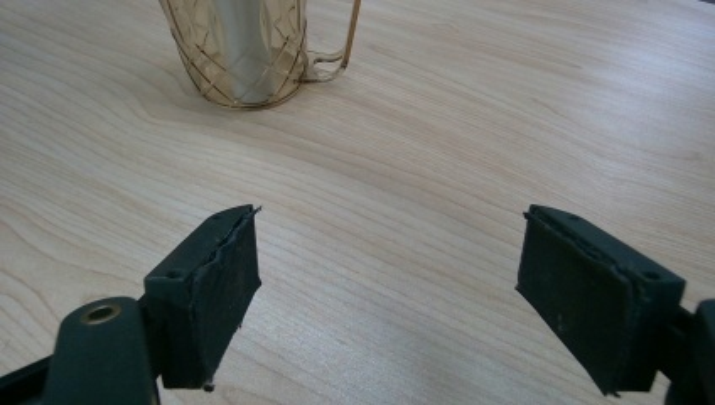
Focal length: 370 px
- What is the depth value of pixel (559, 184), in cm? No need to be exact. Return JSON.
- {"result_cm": 19}
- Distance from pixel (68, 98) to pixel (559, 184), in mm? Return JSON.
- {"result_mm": 279}
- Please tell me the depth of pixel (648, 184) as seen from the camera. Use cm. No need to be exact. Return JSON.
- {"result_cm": 20}
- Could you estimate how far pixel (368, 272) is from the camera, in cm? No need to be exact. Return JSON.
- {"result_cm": 16}
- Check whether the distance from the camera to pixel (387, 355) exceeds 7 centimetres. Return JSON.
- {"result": true}
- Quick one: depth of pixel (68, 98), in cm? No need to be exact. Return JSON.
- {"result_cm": 21}
